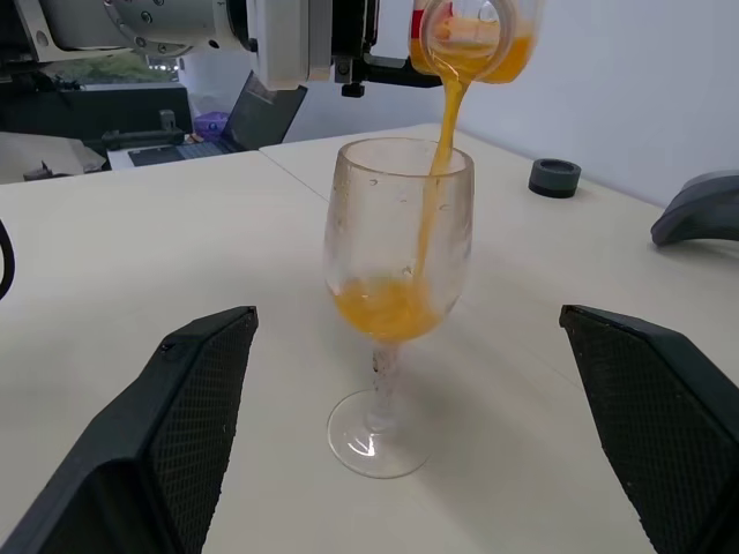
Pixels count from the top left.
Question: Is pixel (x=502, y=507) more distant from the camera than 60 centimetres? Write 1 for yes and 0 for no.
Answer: 0

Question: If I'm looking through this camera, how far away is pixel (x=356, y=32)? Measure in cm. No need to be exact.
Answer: 22 centimetres.

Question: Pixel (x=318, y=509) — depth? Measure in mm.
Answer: 236 millimetres.

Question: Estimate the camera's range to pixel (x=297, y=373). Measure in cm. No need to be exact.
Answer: 31 centimetres.

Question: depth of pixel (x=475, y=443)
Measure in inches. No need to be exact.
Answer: 11 inches.

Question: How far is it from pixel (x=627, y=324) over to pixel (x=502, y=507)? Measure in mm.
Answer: 196 millimetres.

